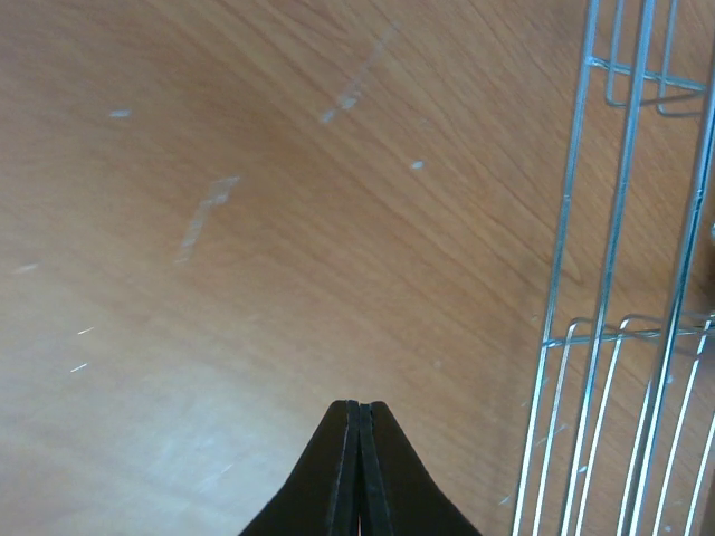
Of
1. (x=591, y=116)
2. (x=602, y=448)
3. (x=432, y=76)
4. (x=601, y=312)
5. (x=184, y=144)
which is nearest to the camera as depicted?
(x=184, y=144)

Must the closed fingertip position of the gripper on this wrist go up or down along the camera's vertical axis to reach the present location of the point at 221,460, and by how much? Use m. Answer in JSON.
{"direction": "down", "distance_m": 0.039}

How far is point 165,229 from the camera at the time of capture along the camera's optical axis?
14.6 cm

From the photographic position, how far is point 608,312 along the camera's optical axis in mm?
226

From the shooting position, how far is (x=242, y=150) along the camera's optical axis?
0.149 metres

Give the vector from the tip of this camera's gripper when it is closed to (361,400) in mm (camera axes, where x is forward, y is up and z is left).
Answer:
(89, -20, -2)

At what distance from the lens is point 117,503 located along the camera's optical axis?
0.512 ft

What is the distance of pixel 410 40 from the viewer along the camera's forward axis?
0.533 feet

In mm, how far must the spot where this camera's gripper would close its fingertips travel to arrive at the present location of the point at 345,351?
82

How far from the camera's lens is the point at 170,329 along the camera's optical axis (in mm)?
152

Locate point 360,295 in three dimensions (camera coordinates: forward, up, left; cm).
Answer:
(17.5, -1.0, -0.3)

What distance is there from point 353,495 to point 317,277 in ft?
0.348

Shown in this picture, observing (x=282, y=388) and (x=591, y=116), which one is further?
(x=591, y=116)

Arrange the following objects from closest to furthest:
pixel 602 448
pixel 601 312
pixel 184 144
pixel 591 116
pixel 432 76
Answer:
pixel 184 144 → pixel 432 76 → pixel 591 116 → pixel 601 312 → pixel 602 448

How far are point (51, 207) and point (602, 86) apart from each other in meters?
0.226

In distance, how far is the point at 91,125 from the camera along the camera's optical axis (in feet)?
0.436

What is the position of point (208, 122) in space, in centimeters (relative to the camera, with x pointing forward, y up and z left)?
(14.4, 4.9, 4.8)

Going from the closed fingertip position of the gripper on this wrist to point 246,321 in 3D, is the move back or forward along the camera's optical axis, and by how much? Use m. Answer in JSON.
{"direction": "forward", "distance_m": 0.066}

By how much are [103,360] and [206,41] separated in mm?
111

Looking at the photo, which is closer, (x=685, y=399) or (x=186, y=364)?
(x=186, y=364)

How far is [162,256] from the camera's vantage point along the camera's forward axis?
14.7 cm

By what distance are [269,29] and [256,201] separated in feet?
0.188

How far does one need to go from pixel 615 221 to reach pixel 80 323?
23.4 cm

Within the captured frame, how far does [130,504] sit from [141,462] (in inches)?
0.65

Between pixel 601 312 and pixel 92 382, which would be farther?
pixel 601 312

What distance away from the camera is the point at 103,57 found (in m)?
0.130

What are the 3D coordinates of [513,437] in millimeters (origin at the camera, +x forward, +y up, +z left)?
(220, -85, -81)
